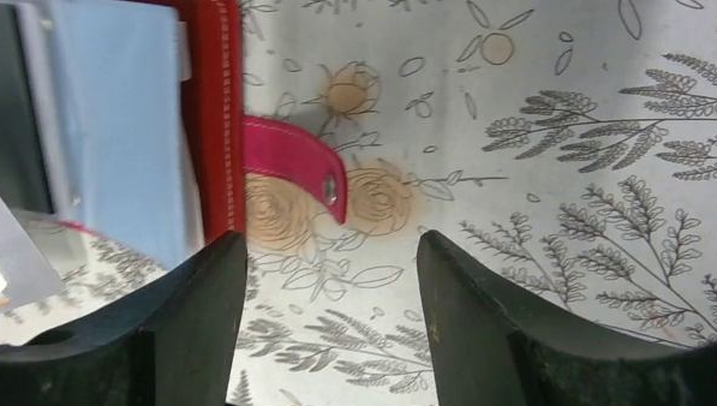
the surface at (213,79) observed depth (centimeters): 17
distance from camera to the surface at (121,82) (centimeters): 17
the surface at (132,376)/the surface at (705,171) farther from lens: surface at (705,171)
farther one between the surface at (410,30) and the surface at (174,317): surface at (410,30)
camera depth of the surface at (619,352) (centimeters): 7
